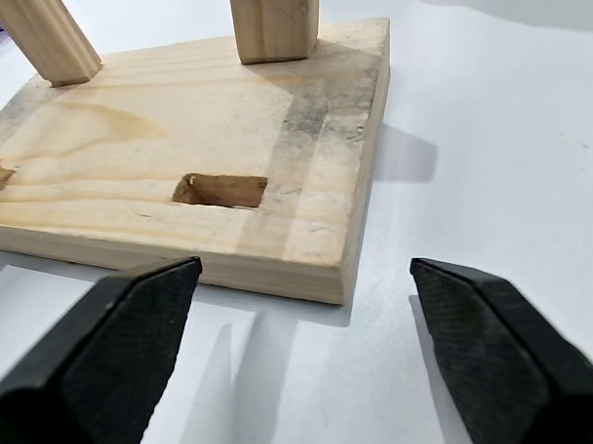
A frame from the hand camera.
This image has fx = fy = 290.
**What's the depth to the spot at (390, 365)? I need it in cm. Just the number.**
8.9

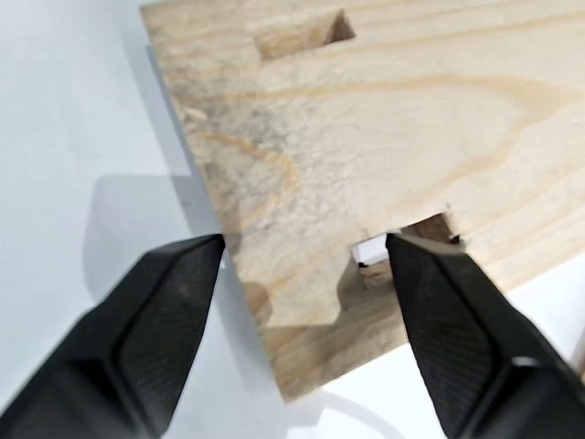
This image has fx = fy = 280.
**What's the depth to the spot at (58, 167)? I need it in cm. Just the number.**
12.9

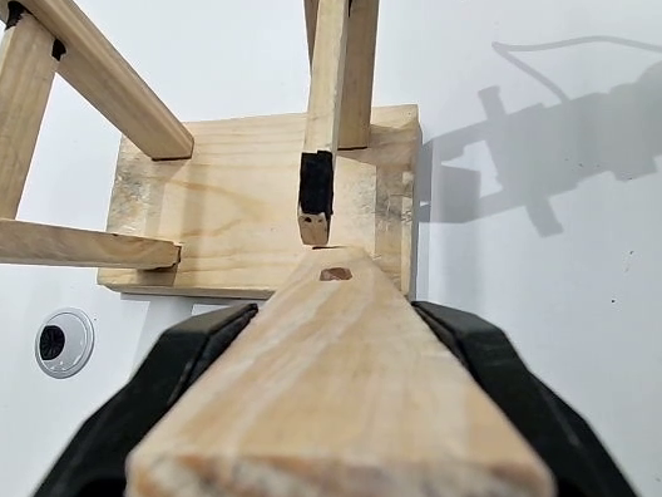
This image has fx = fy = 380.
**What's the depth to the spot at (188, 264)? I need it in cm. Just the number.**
25.5

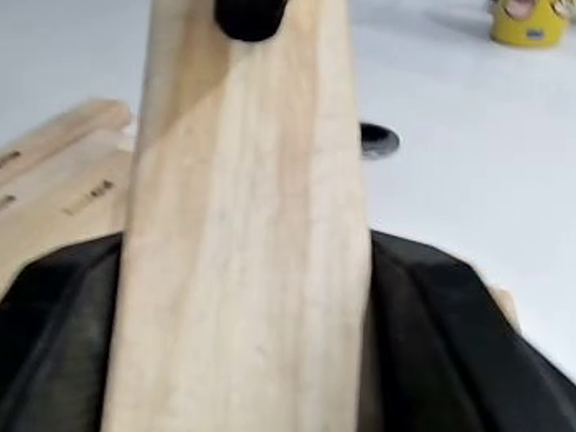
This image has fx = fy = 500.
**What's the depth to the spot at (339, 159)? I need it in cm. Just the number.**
9.0

